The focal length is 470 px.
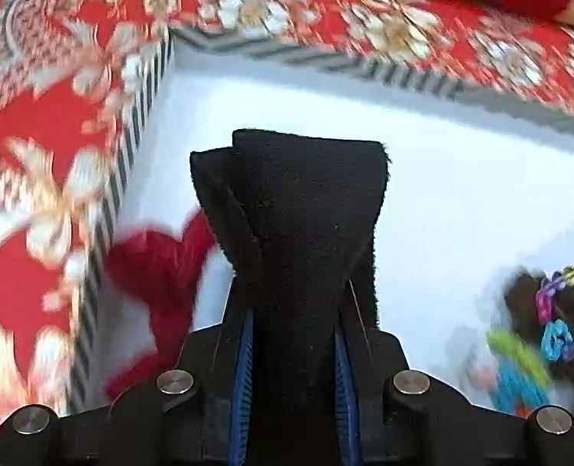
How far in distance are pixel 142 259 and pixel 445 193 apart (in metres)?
0.179

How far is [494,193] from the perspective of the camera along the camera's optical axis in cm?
27.9

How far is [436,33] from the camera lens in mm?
331

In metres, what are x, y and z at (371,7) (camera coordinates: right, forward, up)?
(0.065, 0.329, 0.172)

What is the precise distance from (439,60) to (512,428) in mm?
305

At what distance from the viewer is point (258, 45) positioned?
254 mm

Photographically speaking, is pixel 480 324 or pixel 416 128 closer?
pixel 480 324

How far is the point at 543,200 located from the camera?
285mm

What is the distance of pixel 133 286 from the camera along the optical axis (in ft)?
0.620

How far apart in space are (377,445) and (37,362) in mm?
189

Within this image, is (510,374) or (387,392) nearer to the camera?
(387,392)

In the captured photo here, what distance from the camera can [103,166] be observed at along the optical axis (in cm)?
24.4

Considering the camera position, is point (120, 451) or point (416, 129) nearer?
point (120, 451)

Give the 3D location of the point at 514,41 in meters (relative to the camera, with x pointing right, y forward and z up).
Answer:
(0.198, 0.348, 0.161)

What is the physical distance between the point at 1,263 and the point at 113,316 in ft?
0.254

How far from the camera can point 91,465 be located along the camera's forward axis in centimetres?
6.8

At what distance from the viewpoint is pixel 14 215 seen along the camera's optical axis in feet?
0.736

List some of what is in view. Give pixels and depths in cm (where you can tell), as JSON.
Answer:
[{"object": "black folded fabric band", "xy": [295, 249]}, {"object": "dark brown scrunchie", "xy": [570, 318]}, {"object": "dark red cloth bow", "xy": [161, 272], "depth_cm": 19.6}]
